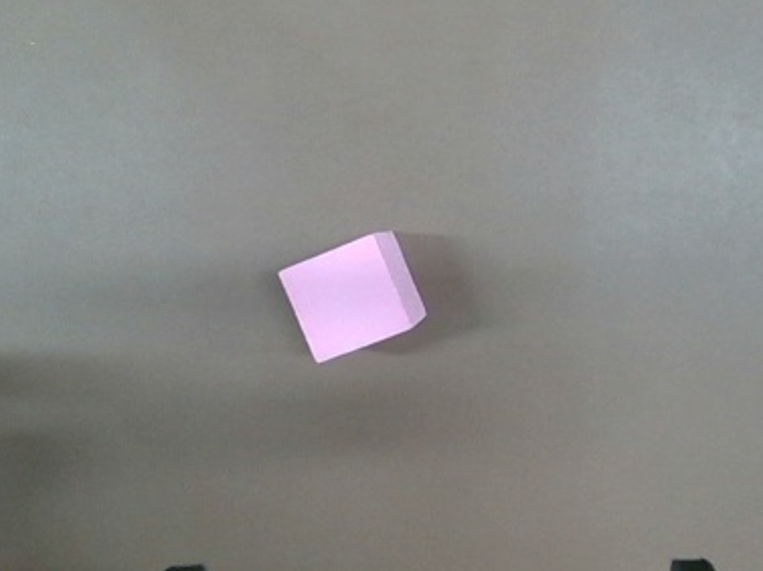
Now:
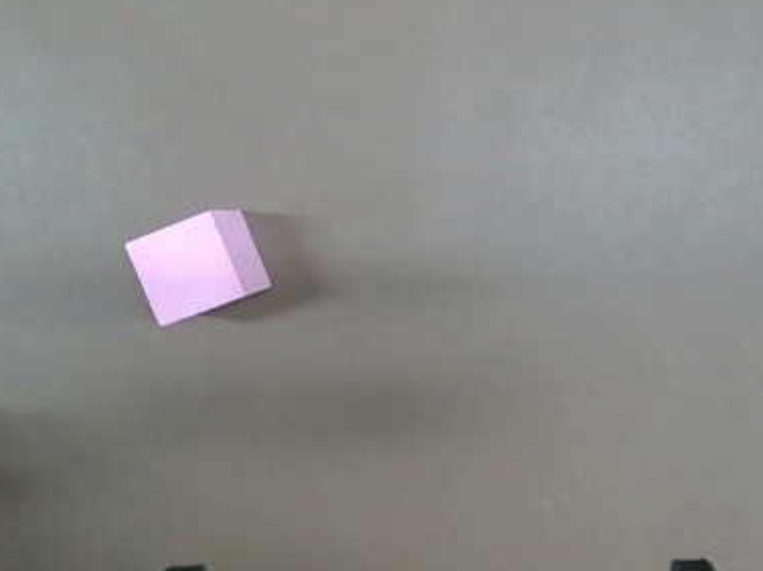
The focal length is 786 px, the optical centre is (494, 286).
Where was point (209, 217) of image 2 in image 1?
[372, 241]
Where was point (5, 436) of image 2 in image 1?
[133, 479]
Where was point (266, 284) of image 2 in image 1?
[423, 313]
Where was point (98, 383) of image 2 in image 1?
[234, 422]
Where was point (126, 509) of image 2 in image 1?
[264, 558]
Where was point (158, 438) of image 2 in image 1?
[300, 481]
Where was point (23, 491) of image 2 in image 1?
[153, 538]
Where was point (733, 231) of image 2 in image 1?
out of view
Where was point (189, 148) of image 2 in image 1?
[335, 165]
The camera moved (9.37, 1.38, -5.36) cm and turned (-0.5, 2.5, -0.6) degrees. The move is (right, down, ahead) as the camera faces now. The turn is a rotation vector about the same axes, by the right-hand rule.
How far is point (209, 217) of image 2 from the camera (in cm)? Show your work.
Match in image 1: (372, 241)
Lens distortion: small
Without the rotation = (372, 241) rotated by (0.5, -2.5, 0.6) degrees = (337, 232)
Parallax in x = 337 - 209 = 128 px
Pixels from centre = 337 - 494 = -157 px
Depth = (focal length · move right - pixels from centre · move ahead) / parallax = (786 · 9.37 - (-157) · (-5.36)) / 128 = (7364.82 - 841.52) / 128 = 6523.3 / 128 = 51.0 cm
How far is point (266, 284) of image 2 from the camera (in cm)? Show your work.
Match in image 1: (423, 313)
Lens distortion: small
Without the rotation = (423, 313) rotated by (0.5, -2.5, 0.6) degrees = (388, 305)
Parallax in x = 388 - 266 = 122 px
Pixels from centre = 388 - 494 = -106 px
Depth = (focal length · move right - pixels from centre · move ahead) / parallax = (786 · 9.37 - (-106) · (-5.36)) / 122 = (7364.82 - 568.16) / 122 = 6796.66 / 122 = 55.7 cm
